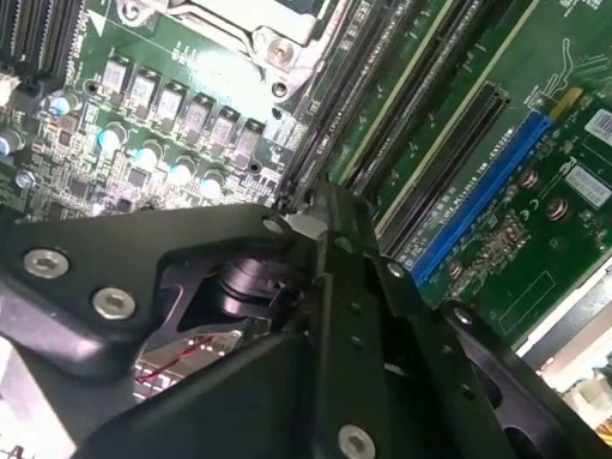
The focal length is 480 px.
Depth-wise, which is further back, point (291,245) or point (313,314)?
Point (291,245)
Point (375,249): more than 0.1m from the lens or not?
Yes
What's the z-distance of point (429,361) from the camera? Roughly is fine.
0.09m
does point (495,253) sit further than 0.08m away from the lens
Yes
Estimate the true distance between point (375,249) and point (72,213). Roughly is fine.
0.14m
Point (72,213) — depth? Roughly is fine.
0.20m
